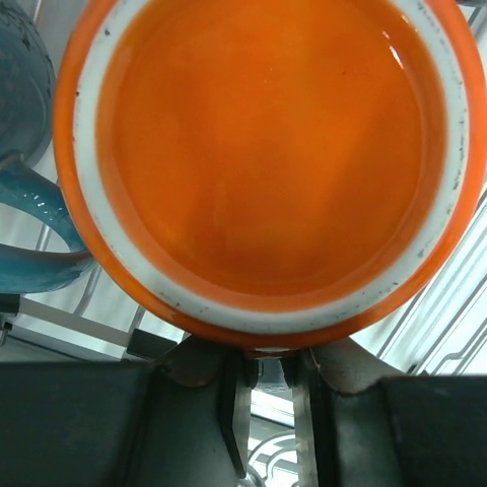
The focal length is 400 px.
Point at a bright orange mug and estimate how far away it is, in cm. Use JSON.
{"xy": [271, 161], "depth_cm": 8.6}
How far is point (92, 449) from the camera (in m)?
0.030
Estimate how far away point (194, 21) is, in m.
0.079
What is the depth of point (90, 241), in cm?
8.2
